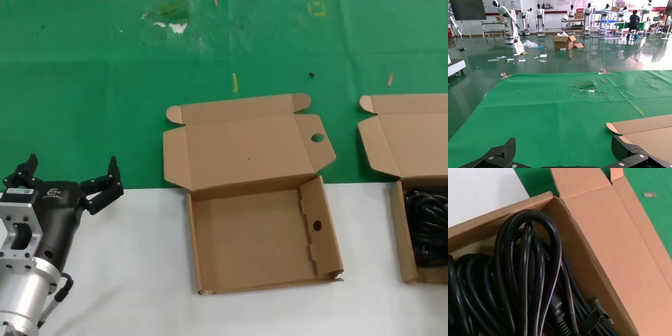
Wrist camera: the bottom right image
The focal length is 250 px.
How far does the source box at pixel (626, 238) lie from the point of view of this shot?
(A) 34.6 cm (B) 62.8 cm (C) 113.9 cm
A
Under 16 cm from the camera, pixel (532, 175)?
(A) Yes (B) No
B
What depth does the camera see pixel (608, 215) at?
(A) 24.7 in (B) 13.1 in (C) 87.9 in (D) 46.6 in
B
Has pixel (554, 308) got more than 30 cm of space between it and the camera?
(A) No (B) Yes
A
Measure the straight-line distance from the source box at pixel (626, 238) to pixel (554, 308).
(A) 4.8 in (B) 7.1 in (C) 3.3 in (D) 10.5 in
B
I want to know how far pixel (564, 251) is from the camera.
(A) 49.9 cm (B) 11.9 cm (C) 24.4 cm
C
